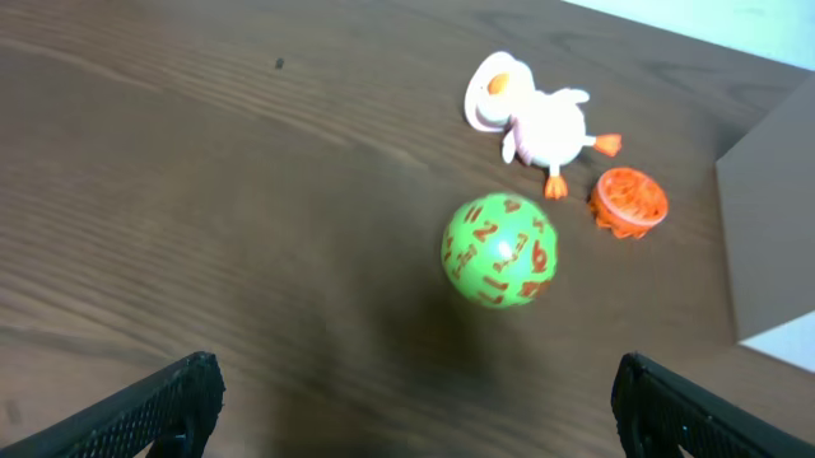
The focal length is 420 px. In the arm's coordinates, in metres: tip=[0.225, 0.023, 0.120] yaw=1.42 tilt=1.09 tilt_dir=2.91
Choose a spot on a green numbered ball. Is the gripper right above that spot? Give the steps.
Green numbered ball: at (499, 243)
Going straight down, the gripper lands at: (364, 454)
Gap right in the image ≈ 0.058 m
Gap up in the image ≈ 0.091 m
Image right, in the arm's axes = (cos(yaw), sin(yaw)) = (cos(1.42), sin(1.42)) = (0.150, 0.989)
Image up, in the arm's axes = (-sin(yaw), cos(yaw)) = (-0.989, 0.150)
Move = gap right × image right + gap up × image up = 0.058 × (0.150, 0.989) + 0.091 × (-0.989, 0.150) = (-0.081, 0.071) m
New position = tip + move = (0.225, 0.023) + (-0.081, 0.071) = (0.144, 0.094) m
Distance to move = √((-0.081)² + 0.071²) = 0.108 m
Lined up (within 0.02 m)? 0.108 ≥ 0.02, so no
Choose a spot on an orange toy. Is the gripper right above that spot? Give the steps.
Orange toy: at (629, 201)
Going straight down, the gripper lands at: (364, 454)
Gap right in the image ≈ 0.175 m
Gap up in the image ≈ 0.163 m
Image right, in the arm's axes = (cos(yaw), sin(yaw)) = (cos(1.42), sin(1.42)) = (0.150, 0.989)
Image up, in the arm's axes = (-sin(yaw), cos(yaw)) = (-0.989, 0.150)
Move = gap right × image right + gap up × image up = 0.175 × (0.150, 0.989) + 0.163 × (-0.989, 0.150) = (-0.135, 0.198) m
New position = tip + move = (0.225, 0.023) + (-0.135, 0.198) = (0.090, 0.221) m
Distance to move = √((-0.135)² + 0.198²) = 0.240 m
Lined up (within 0.02 m)? 0.240 ≥ 0.02, so no
